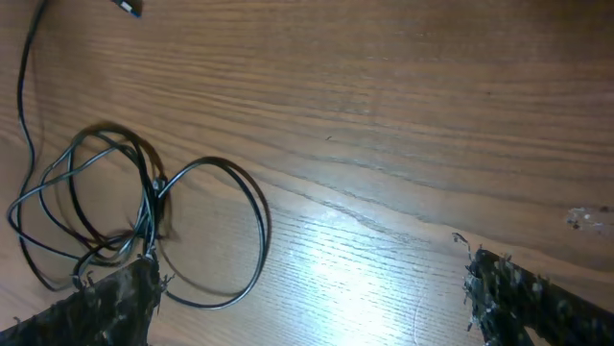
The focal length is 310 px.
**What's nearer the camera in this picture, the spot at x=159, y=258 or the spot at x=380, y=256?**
the spot at x=380, y=256

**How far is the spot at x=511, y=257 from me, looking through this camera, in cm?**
20.8 cm

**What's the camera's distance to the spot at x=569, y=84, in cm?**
17.8 cm

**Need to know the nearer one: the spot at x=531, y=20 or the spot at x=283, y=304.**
the spot at x=531, y=20

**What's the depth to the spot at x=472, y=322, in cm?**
22.7 cm

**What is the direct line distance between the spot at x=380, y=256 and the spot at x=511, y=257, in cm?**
8.8 cm

